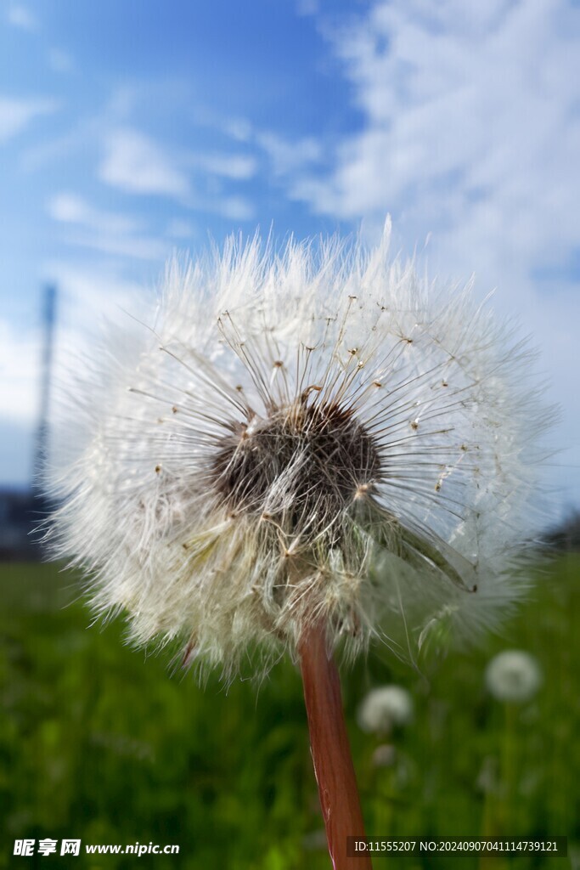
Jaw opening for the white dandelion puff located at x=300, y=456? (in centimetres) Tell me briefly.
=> In reality, the white dandelion puff located at x=300, y=456 is 4.8 centimetres wide.
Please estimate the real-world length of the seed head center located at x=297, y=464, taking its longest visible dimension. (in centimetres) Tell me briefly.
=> End to end, the seed head center located at x=297, y=464 spans about 1.6 centimetres.
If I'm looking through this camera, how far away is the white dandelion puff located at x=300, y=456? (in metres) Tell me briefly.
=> The white dandelion puff located at x=300, y=456 has a depth from the camera of 0.126 metres.
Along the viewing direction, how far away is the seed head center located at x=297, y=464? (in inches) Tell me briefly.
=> Along the camera's viewing axis, the seed head center located at x=297, y=464 is 5.0 inches out.
